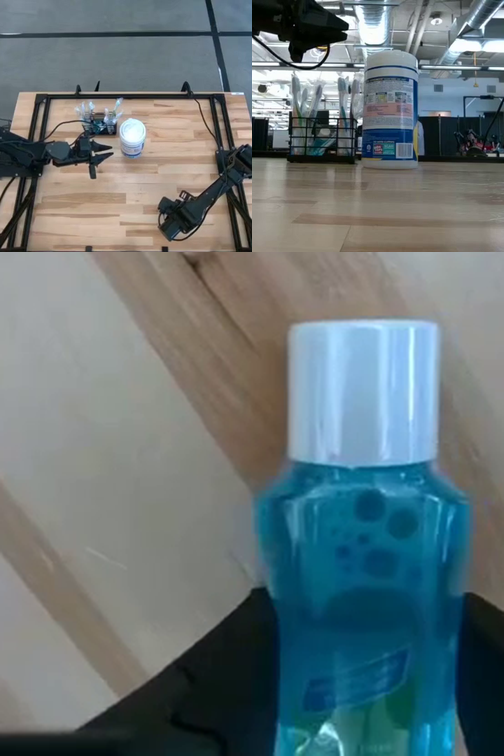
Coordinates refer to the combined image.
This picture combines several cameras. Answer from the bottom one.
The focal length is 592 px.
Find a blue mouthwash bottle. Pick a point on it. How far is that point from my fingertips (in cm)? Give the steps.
Where the fingertips would meet: at (367, 615), depth: about 10.9 cm
Blue mouthwash bottle: at (360, 586), depth: about 8.8 cm
Ahead = object depth - fingertip depth = 8.8 - 10.9 = -2.1 cm
Right of the fingertips: about -0.3 cm
Down from the fingertips: about -0.8 cm
Straight-line distance = sqrt(ahead^2 + right^2 + down^2) = sqrt((-2.1)^2 + (-0.3)^2 + (-0.8)^2) = 2.3 cm
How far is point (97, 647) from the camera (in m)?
0.106
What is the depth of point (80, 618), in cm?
10.4
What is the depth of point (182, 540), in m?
0.102
